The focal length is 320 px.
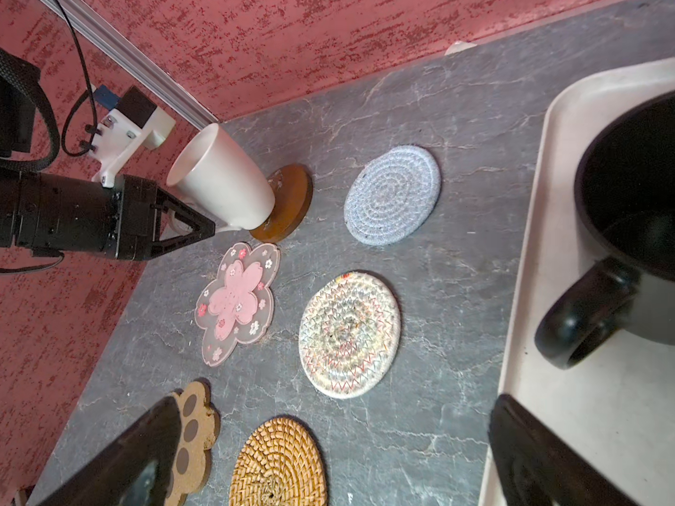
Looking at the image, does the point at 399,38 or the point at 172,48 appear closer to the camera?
the point at 399,38

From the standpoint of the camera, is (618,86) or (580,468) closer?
(580,468)

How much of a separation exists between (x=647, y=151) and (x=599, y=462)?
150 millimetres

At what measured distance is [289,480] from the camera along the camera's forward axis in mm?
271

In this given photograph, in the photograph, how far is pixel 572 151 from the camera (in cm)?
23.9

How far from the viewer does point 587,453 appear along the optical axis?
0.591 feet

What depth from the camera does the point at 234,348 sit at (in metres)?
0.377

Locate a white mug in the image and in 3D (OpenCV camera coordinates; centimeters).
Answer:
(220, 184), at (-12.2, -6.8, 32.4)

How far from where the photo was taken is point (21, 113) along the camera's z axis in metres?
0.212

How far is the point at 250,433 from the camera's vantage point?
0.317 meters

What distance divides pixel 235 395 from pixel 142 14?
22.71 inches

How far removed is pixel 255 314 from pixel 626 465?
317 mm

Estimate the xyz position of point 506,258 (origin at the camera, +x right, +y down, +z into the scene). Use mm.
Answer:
(126, 3, 243)

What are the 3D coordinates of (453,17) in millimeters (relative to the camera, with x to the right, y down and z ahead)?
(131, -252, 352)

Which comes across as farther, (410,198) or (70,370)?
(70,370)

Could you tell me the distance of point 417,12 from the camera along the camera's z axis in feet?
1.179

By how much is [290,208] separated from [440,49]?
26.8cm

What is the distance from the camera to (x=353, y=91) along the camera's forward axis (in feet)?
1.442
